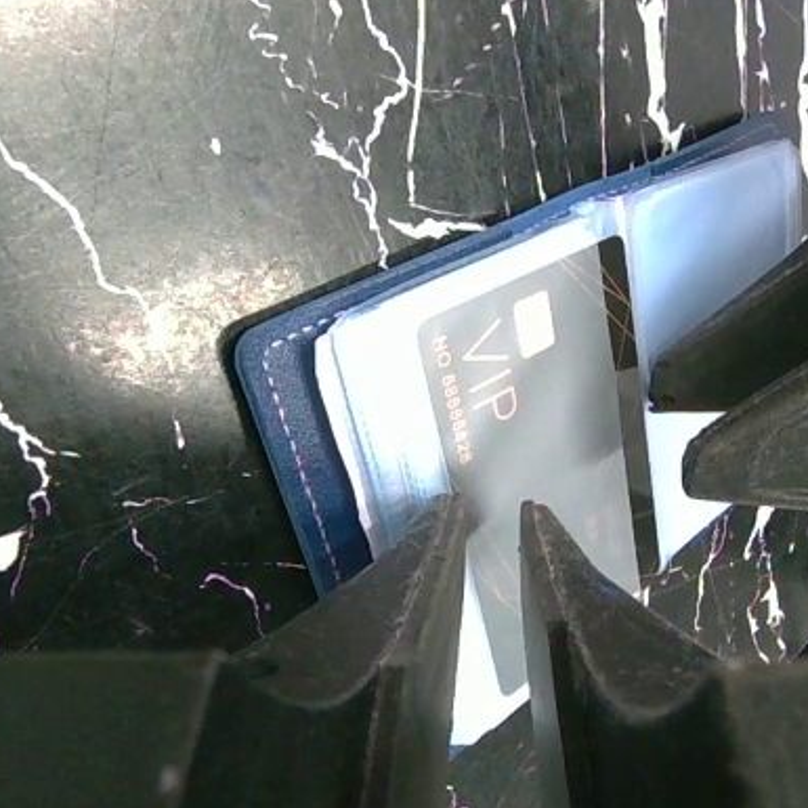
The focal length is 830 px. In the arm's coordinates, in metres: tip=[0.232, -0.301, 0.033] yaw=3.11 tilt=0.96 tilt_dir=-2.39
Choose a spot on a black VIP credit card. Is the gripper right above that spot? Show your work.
Black VIP credit card: pixel (529, 364)
Spot straight below the gripper: (467, 510)
Gap right in the image ≈ 0.016 m
Gap up in the image ≈ 0.026 m
Image right, in the arm's axes = (cos(yaw), sin(yaw)) = (cos(3.11), sin(3.11)) = (-1.000, 0.032)
Image up, in the arm's axes = (-sin(yaw), cos(yaw)) = (-0.032, -1.000)
Move = gap right × image right + gap up × image up = 0.016 × (-1.000, 0.032) + 0.026 × (-0.032, -1.000) = (-0.017, -0.025) m
Goal = tip + move = (0.232, -0.301) + (-0.017, -0.025) = (0.215, -0.326) m
Distance to move = √((-0.017)² + (-0.025)²) = 0.030 m
Lined up (within 0.02 m)? 0.030 ≥ 0.02, so no
